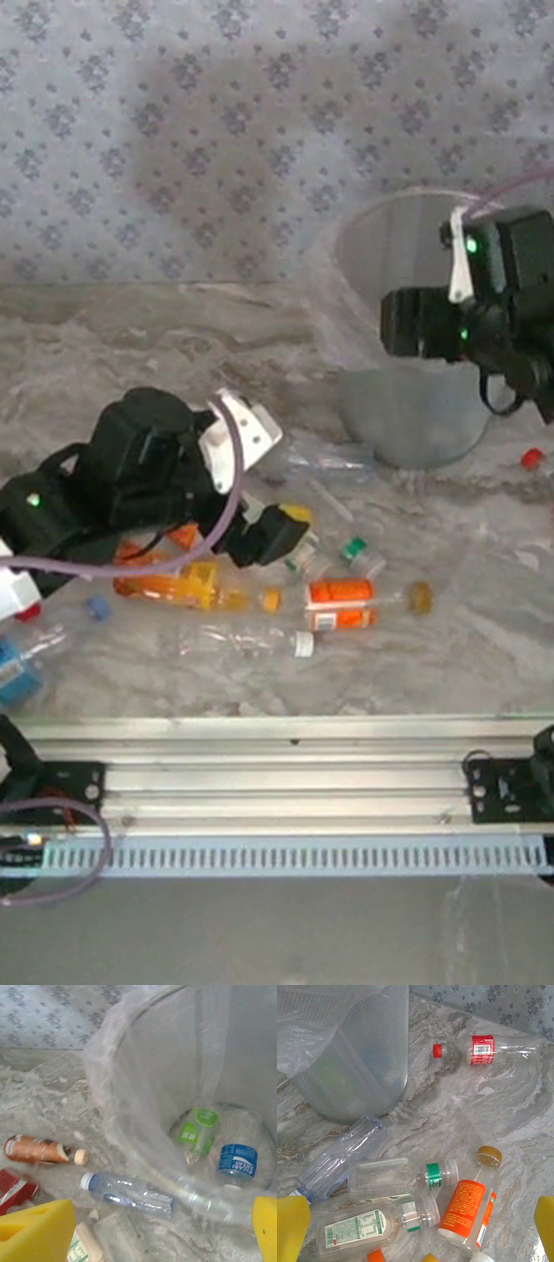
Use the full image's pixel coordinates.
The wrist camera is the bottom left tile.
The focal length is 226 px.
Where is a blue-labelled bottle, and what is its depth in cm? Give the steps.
Pixel: (238, 1161)
Edge pixels: (224, 1145), (256, 1150)
Size in the image = sqrt((256 - 224)^2 + (1150 - 1145)^2) = 32 px
Physical size ≈ 5.4 cm
Distance from the camera = focal length * physical size / size in the image = 226 * 5.4 / 32 = 38.1 cm
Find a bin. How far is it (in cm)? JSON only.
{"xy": [148, 1054], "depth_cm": 26.6}
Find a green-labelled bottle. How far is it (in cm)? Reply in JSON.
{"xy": [200, 1126], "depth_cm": 41.1}
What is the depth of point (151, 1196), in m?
0.390
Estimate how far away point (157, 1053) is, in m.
0.281
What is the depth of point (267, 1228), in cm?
8.2
